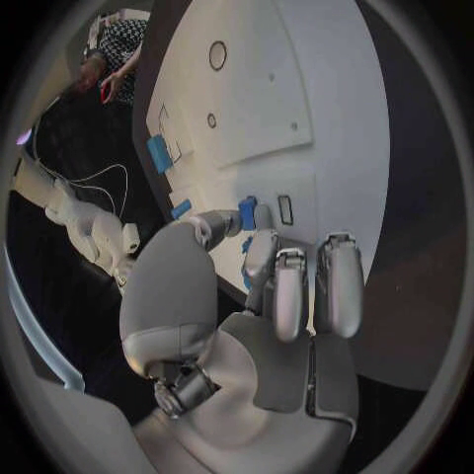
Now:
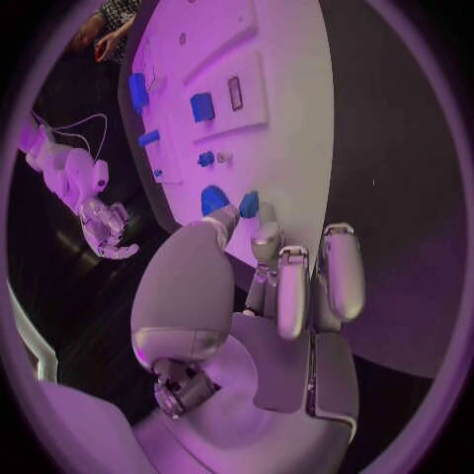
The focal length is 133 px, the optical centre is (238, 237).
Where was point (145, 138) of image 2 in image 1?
[177, 210]
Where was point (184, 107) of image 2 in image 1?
[219, 190]
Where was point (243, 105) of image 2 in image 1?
[293, 221]
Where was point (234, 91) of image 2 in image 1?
[284, 205]
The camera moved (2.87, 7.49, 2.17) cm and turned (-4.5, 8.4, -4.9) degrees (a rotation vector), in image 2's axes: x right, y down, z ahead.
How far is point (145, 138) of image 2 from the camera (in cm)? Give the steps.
Same point in image 1: (177, 210)
Lens distortion: too large to triangulate
Estimated depth ~ 17.5 cm
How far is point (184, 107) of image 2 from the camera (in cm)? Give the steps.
Same point in image 1: (219, 190)
Lens distortion: too large to triangulate
Estimated depth ~ 13.7 cm
